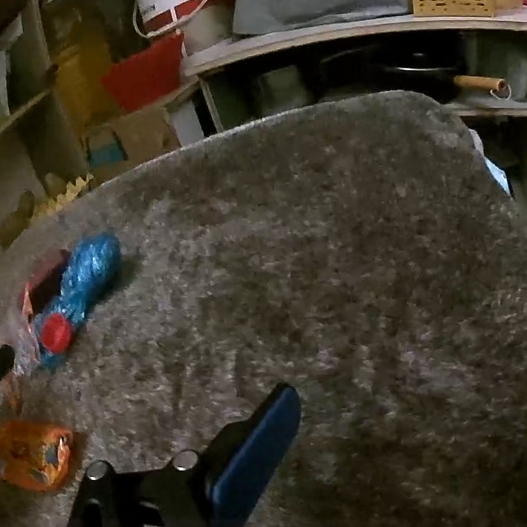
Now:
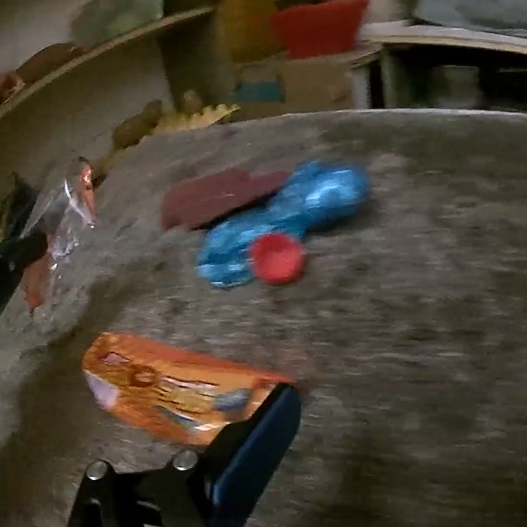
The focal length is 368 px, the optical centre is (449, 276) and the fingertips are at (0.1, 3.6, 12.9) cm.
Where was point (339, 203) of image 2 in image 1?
[93, 274]
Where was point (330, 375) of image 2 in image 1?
[98, 421]
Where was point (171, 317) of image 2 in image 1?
[20, 398]
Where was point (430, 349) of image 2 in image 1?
[150, 386]
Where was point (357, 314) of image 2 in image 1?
[111, 366]
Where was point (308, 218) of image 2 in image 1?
[82, 293]
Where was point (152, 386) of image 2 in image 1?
[25, 456]
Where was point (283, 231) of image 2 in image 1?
[67, 309]
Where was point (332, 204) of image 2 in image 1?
[90, 276]
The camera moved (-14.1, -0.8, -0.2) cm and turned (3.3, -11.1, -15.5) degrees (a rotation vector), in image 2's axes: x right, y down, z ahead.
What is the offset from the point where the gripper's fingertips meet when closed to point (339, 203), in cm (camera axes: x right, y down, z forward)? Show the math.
In image 1: (93, 274)
Lens distortion: too large to triangulate
Depth ≈ 22.7 cm
Right of the camera ≈ -7.1 cm
Down from the camera ≈ -4.7 cm
From the fingertips = (right, down, depth) - fingertips = (-7.1, -4.7, 22.7) - (0.1, 3.6, 12.9) = (-7.2, -8.3, 9.8) cm
Between the fingers? no
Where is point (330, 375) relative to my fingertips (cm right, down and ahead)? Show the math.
In image 1: (98, 421)
Lens distortion: too large to triangulate
Depth ≈ 16.6 cm
Right of the camera ≈ -5.7 cm
Down from the camera ≈ 4.8 cm
From the fingertips = (right, down, depth) - fingertips = (-5.7, 4.8, 16.6) - (0.1, 3.6, 12.9) = (-5.8, 1.2, 3.7) cm
Between the fingers? no
